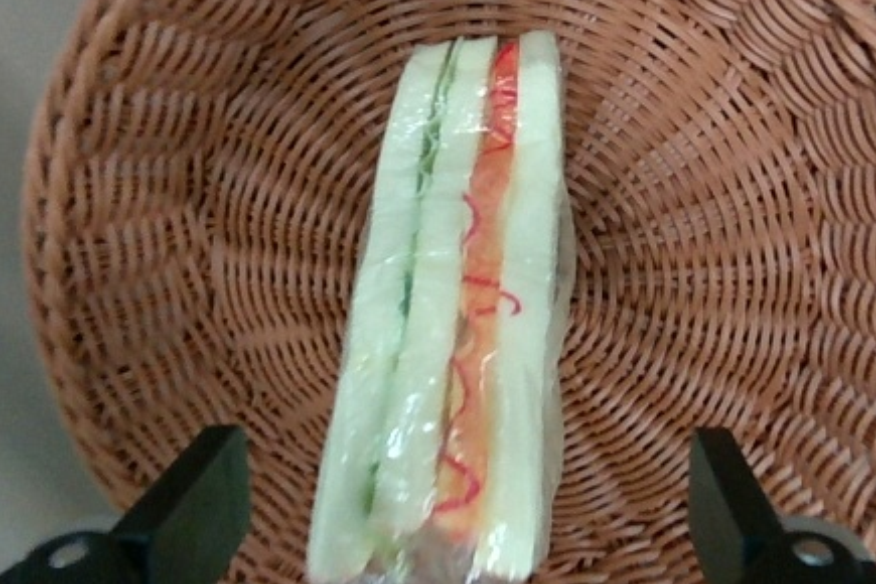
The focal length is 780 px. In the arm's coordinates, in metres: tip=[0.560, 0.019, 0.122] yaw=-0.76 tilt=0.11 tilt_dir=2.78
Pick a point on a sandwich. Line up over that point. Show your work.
Sandwich: pixel (458, 343)
Going straight down, the gripper lands at: (486, 408)
Error right in the image ≈ -0.008 m
Error up in the image ≈ 0.012 m
Image right, in the arm's axes = (cos(yaw), sin(yaw)) = (cos(-0.76), sin(-0.76)) = (0.725, -0.689)
Image up, in the arm's axes = (-sin(yaw), cos(yaw)) = (0.689, 0.725)
Move = error right · image right + error up · image up = -0.008 · (0.725, -0.689) + 0.012 · (0.689, 0.725) = (0.002, 0.014) m
Target = tip + move = (0.560, 0.019) + (0.002, 0.014) = (0.562, 0.033) m
Distance to move = √(0.002² + 0.014²) = 0.014 m
Lined up to begin with (within 0.02 m)? 0.014 < 0.02, so yes
